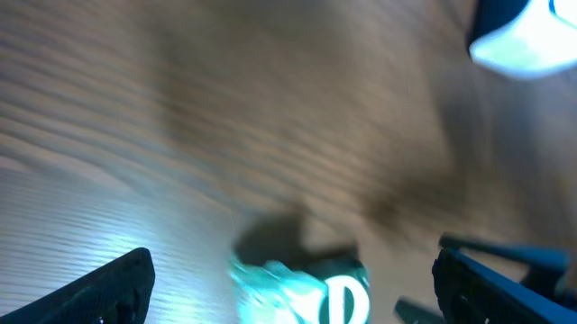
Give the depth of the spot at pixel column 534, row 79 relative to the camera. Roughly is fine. 33 centimetres.
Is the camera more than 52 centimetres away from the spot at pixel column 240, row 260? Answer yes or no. No.
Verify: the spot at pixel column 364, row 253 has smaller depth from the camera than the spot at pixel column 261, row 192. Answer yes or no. No.
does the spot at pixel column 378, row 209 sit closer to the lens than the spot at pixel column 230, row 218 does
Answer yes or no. No.
